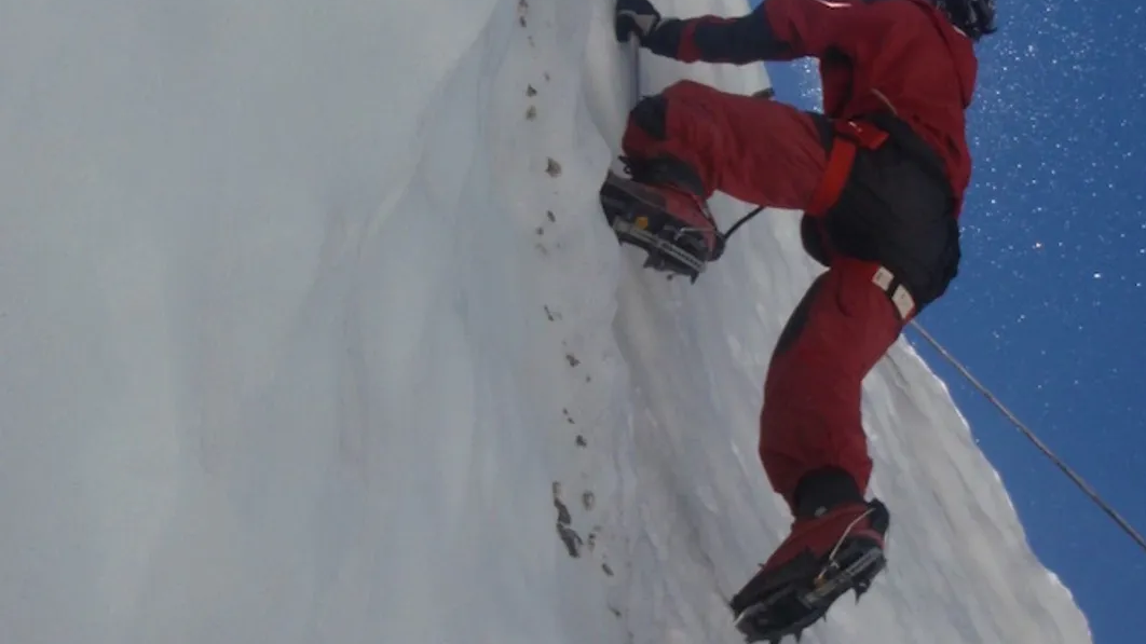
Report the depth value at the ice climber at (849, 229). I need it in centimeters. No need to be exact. 461cm
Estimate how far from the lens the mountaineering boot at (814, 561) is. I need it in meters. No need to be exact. 3.94m
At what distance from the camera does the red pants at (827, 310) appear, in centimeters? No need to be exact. 452cm
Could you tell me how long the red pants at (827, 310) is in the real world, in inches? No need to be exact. 40in
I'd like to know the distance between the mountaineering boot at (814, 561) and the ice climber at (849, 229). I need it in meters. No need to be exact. 0.98m
